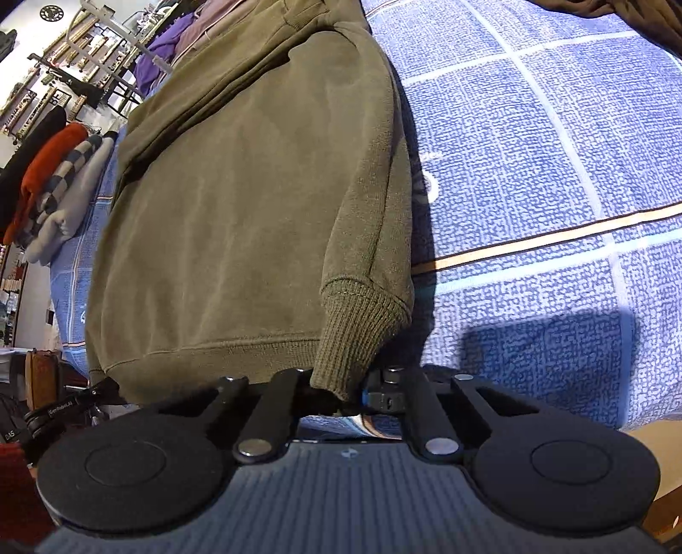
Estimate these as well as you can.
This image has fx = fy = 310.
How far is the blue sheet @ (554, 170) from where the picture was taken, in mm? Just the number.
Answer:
142
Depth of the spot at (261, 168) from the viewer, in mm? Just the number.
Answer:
255
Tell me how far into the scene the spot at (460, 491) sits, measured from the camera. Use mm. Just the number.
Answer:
45
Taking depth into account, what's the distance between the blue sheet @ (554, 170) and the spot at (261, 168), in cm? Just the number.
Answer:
22.2
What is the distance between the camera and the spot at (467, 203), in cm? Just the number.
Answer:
16.5
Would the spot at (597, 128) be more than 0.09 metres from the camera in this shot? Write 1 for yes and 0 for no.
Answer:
1
